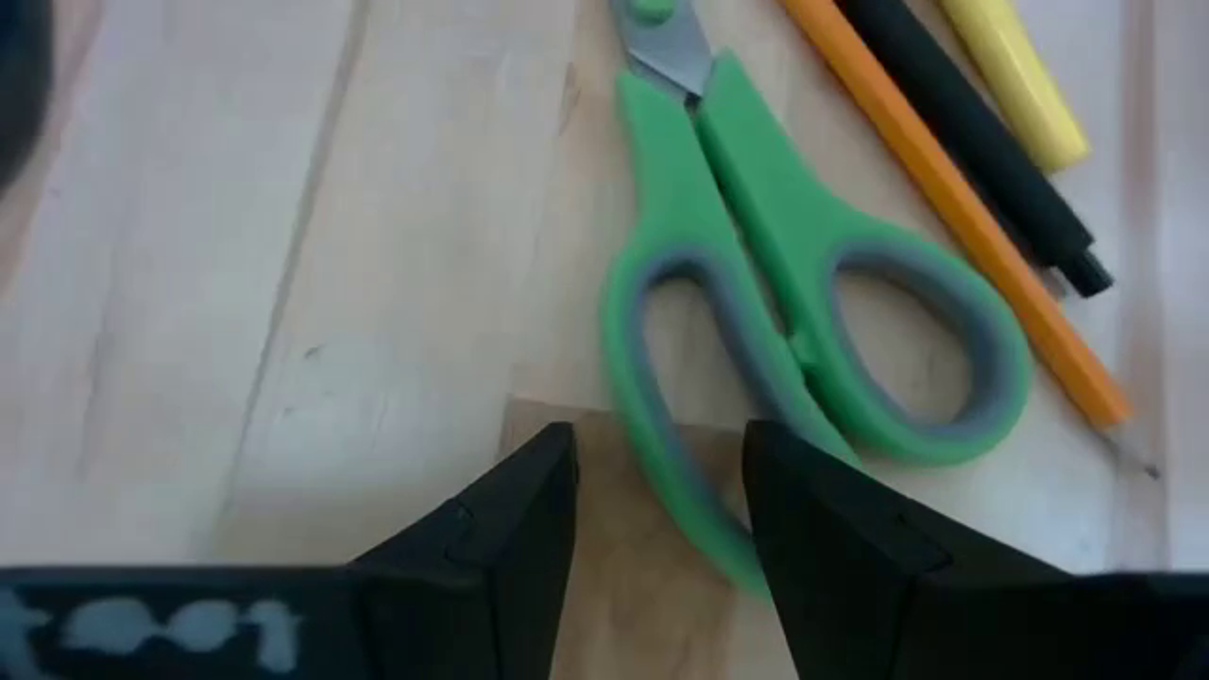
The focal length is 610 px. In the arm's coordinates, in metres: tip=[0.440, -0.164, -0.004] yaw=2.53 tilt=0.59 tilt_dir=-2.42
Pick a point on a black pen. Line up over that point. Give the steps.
Black pen: at (981, 142)
Where the gripper would land: (665, 453)
Error right in the image ≈ 0.062 m
Error up in the image ≈ 0.059 m
Image right, in the arm's axes = (cos(yaw), sin(yaw)) = (cos(2.53), sin(2.53)) = (-0.819, 0.574)
Image up, in the arm's axes = (-sin(yaw), cos(yaw)) = (-0.574, -0.819)
Move = error right · image right + error up · image up = 0.062 · (-0.819, 0.574) + 0.059 · (-0.574, -0.819) = (-0.085, -0.013) m
Goal = tip + move = (0.440, -0.164) + (-0.085, -0.013) = (0.355, -0.177) m
Distance to move = √((-0.085)² + (-0.013)²) = 0.086 m
Lined up to begin with (within 0.02 m)? 0.086 ≥ 0.02, so no
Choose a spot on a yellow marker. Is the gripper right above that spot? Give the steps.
Yellow marker: at (1022, 76)
Where the gripper would land: (665, 453)
Error right in the image ≈ 0.073 m
Error up in the image ≈ 0.074 m
Image right, in the arm's axes = (cos(yaw), sin(yaw)) = (cos(2.53), sin(2.53)) = (-0.819, 0.574)
Image up, in the arm's axes = (-sin(yaw), cos(yaw)) = (-0.574, -0.819)
Move = error right · image right + error up · image up = 0.073 · (-0.819, 0.574) + 0.074 · (-0.574, -0.819) = (-0.102, -0.019) m
Goal = tip + move = (0.440, -0.164) + (-0.102, -0.019) = (0.338, -0.183) m
Distance to move = √((-0.102)² + (-0.019)²) = 0.104 m
Lined up (within 0.02 m)? 0.104 ≥ 0.02, so no
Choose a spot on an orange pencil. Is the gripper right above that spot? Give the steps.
Orange pencil: at (964, 210)
Where the gripper would land: (665, 453)
Error right in the image ≈ 0.058 m
Error up in the image ≈ 0.047 m
Image right, in the arm's axes = (cos(yaw), sin(yaw)) = (cos(2.53), sin(2.53)) = (-0.819, 0.574)
Image up, in the arm's axes = (-sin(yaw), cos(yaw)) = (-0.574, -0.819)
Move = error right · image right + error up · image up = 0.058 · (-0.819, 0.574) + 0.047 · (-0.574, -0.819) = (-0.074, -0.005) m
Goal = tip + move = (0.440, -0.164) + (-0.074, -0.005) = (0.366, -0.169) m
Distance to move = √((-0.074)² + (-0.005)²) = 0.074 m
Lined up (within 0.02 m)? 0.074 ≥ 0.02, so no
